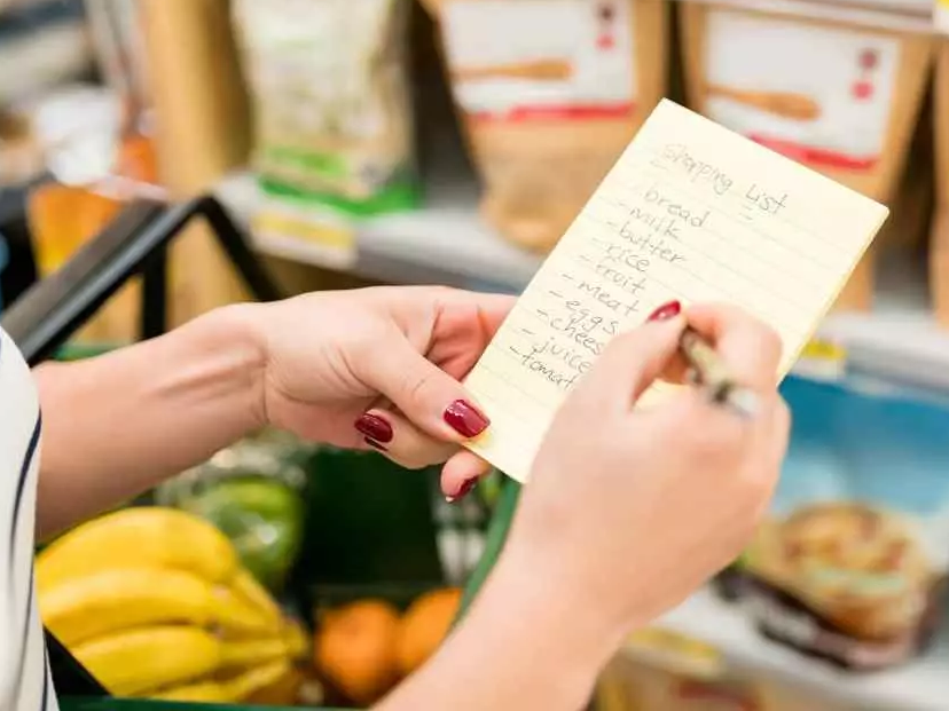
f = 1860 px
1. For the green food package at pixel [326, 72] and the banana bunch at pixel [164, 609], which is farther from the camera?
green food package
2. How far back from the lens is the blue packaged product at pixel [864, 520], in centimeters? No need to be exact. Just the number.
139
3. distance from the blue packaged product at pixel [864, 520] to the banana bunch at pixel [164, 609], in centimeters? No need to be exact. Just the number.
52
